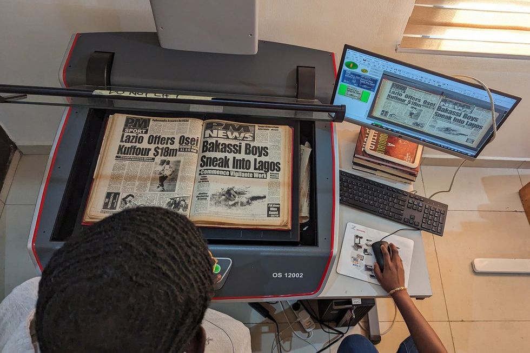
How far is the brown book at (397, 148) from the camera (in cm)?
125.0
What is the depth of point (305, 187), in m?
1.043
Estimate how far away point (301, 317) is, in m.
1.605
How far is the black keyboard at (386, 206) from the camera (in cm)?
122.1
